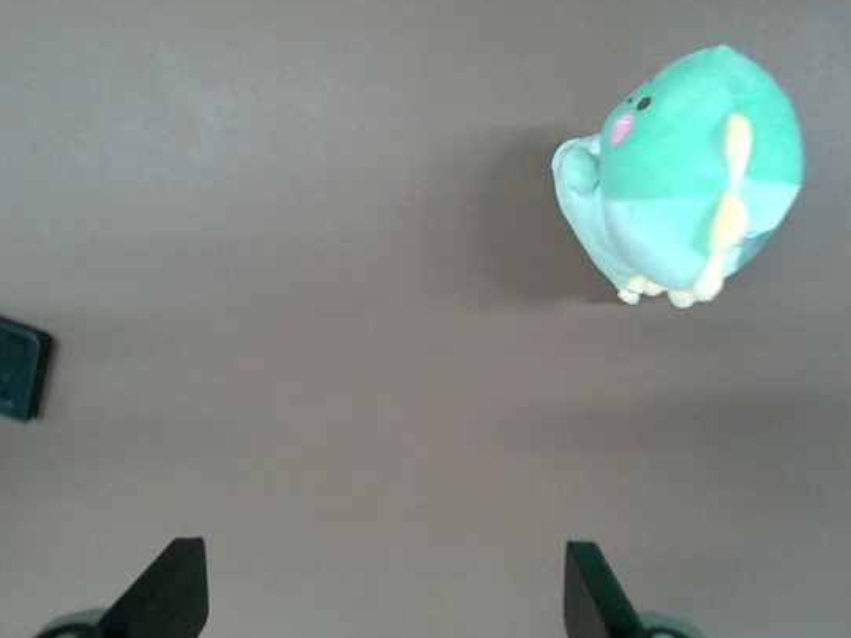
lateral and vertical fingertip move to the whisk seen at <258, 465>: Not in this picture.
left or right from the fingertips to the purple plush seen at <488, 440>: Not in this picture.
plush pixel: <687, 174>
